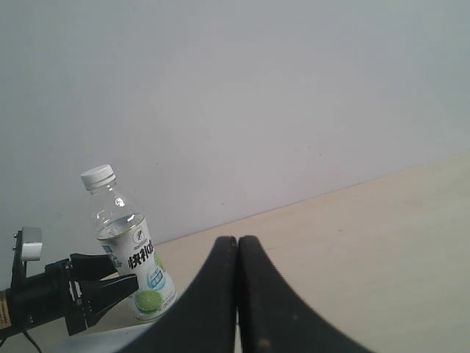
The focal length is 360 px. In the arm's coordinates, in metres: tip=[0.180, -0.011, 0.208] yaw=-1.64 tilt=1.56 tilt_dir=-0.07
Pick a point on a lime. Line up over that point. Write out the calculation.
Lime: pixel (149, 301)
Where the gripper would land: below the picture
Error right in the picture ~ -0.193 m
Error up in the picture ~ 0.288 m
Picture right, in the arm's axes = (cos(yaw), sin(yaw)) = (cos(-1.64), sin(-1.64)) = (-0.069, -0.998)
Picture up, in the arm's axes = (-sin(yaw), cos(yaw)) = (0.998, -0.069)
Move = error right * picture right + error up * picture up = -0.193 * (-0.069, -0.998) + 0.288 * (0.998, -0.069) = (0.301, 0.173) m
New position = tip + move = (0.180, -0.011) + (0.301, 0.173) = (0.481, 0.162) m
Distance to move = sqrt(0.301**2 + 0.173**2) = 0.347 m
Already lined up (within 0.02 m)? 0.347 >= 0.02, so no
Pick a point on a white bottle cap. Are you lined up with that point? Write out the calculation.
White bottle cap: pixel (100, 176)
Where the gripper would land: below the picture
Error right in the picture ~ -0.186 m
Error up in the picture ~ 0.313 m
Picture right, in the arm's axes = (cos(yaw), sin(yaw)) = (cos(-1.64), sin(-1.64)) = (-0.069, -0.998)
Picture up, in the arm's axes = (-sin(yaw), cos(yaw)) = (0.998, -0.069)
Move = error right * picture right + error up * picture up = -0.186 * (-0.069, -0.998) + 0.313 * (0.998, -0.069) = (0.325, 0.164) m
New position = tip + move = (0.180, -0.011) + (0.325, 0.164) = (0.505, 0.153) m
Distance to move = sqrt(0.325**2 + 0.164**2) = 0.364 m
Lined up (within 0.02 m)? 0.364 >= 0.02, so no
